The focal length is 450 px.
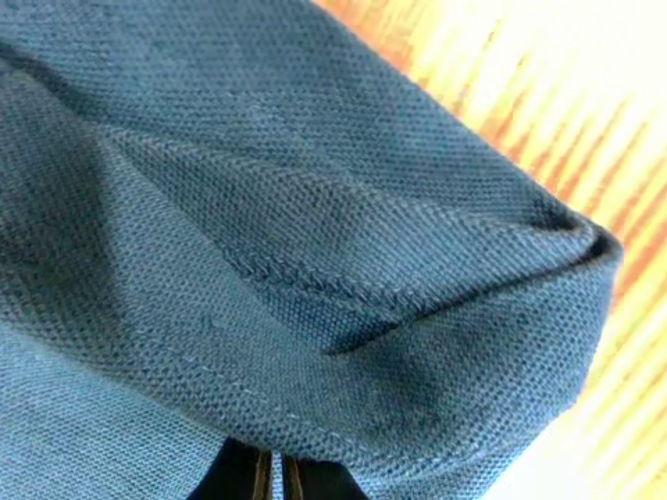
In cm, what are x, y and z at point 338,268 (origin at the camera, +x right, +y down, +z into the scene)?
(0.1, 0.3, 8.1)

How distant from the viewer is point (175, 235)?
0.249 ft

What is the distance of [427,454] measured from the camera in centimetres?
7.8

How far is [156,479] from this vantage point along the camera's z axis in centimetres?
9.3

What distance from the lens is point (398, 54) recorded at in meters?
0.07

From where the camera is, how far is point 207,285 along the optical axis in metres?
0.08

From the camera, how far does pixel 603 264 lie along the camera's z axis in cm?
8.5

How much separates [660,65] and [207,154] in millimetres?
78

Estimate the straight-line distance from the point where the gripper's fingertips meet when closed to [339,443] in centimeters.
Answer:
2.3

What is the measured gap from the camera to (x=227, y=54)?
0.07 m

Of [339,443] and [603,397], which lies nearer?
[339,443]

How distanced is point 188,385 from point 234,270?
0.84 inches

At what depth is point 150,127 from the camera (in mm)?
73

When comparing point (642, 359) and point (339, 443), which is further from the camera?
point (642, 359)

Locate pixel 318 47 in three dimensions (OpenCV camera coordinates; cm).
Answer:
(-0.2, -3.2, 7.1)

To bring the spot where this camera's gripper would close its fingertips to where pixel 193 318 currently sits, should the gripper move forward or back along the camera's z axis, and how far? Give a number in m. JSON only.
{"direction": "back", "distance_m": 0.019}

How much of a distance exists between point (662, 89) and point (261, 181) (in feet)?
0.23

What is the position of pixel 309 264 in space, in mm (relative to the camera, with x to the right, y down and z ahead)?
(-4, 3, 80)

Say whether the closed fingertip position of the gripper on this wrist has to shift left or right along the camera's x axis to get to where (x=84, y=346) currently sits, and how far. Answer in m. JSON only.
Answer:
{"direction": "left", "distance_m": 0.030}

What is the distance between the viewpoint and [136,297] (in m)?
0.07

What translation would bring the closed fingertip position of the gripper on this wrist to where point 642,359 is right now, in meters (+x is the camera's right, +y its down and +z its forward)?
(0.078, -0.011, 0.011)

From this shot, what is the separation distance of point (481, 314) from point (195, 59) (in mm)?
65

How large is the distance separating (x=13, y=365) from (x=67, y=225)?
1.29 inches

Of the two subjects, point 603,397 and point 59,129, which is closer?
point 59,129
